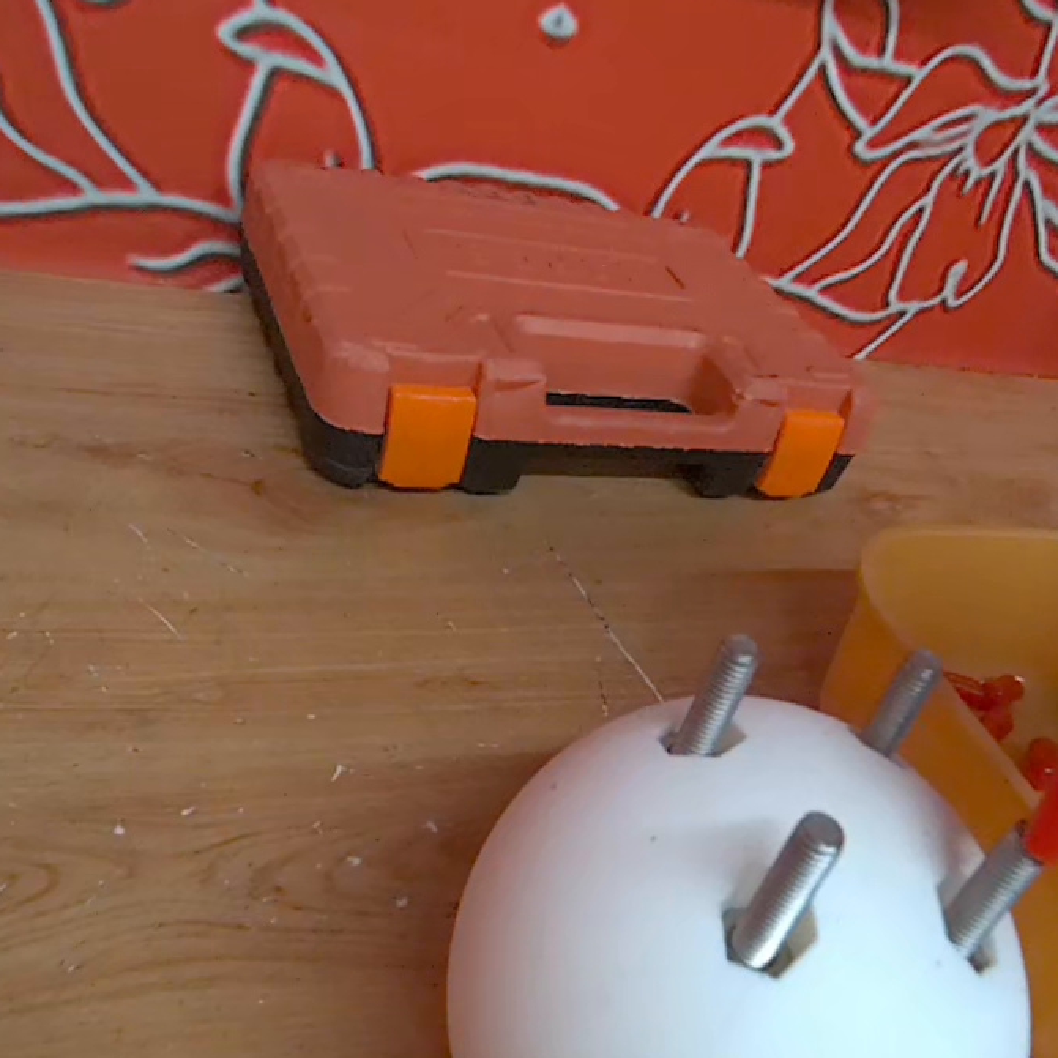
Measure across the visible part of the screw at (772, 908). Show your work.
True size ≈ 2.8 cm
Endpoints: (734, 961), (837, 823)
Apparent size = √((837 - 734)² + (961 - 823)²) = 172 px
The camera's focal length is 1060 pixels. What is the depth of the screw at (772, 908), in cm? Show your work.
Depth = focal length · true size / apparent size = 1060 · 2.8 / 172 = 17.3 cm
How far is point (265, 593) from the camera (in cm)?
36.9
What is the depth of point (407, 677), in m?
0.359
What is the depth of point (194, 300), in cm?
50.6
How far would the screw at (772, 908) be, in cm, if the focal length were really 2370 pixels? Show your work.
Depth = focal length · true size / apparent size = 2370 · 2.8 / 172 = 38.6 cm
